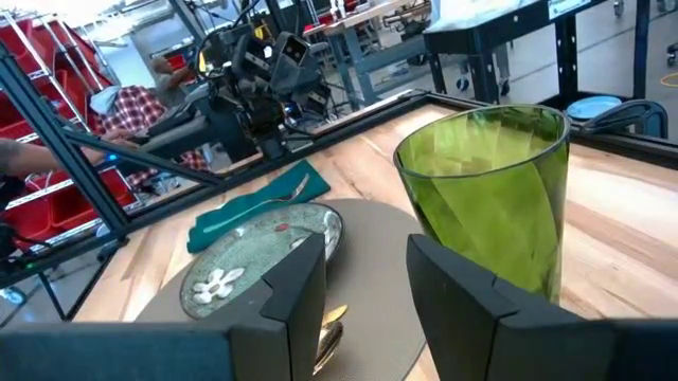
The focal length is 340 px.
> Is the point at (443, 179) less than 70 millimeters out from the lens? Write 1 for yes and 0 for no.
0
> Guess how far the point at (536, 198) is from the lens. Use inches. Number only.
6
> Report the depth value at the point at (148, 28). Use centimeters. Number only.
327
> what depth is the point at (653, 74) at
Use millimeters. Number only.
2272
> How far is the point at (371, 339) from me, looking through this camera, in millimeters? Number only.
284
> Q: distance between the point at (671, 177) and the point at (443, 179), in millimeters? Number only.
318
